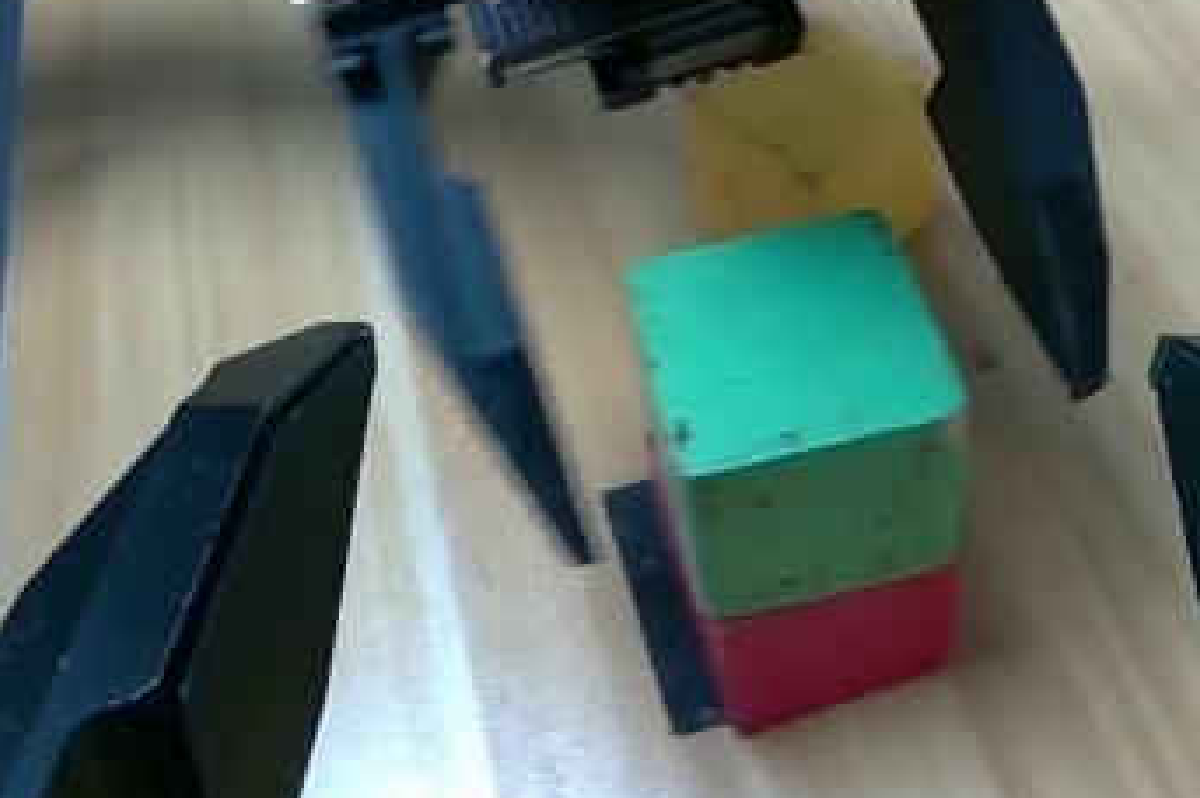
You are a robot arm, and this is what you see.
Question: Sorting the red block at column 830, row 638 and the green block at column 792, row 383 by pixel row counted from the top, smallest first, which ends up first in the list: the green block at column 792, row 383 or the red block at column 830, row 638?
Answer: The green block

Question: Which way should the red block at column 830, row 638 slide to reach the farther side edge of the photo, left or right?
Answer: Left

